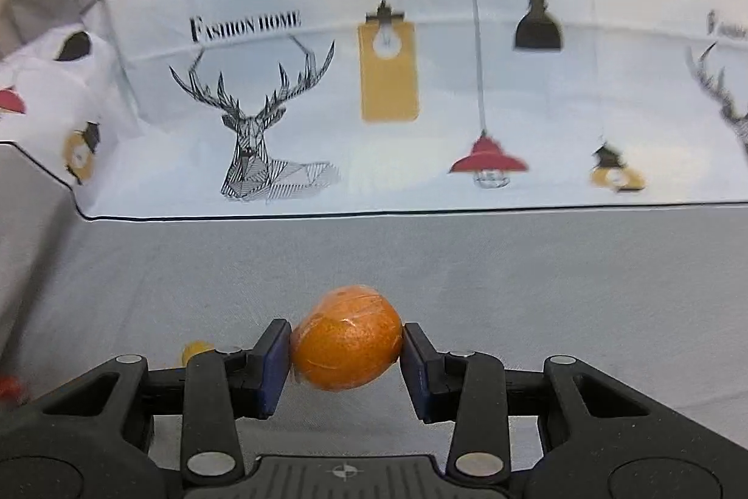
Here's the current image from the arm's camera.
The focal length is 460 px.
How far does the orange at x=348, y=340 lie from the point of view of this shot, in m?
0.129 metres.
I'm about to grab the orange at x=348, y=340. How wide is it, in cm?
3.5 centimetres.
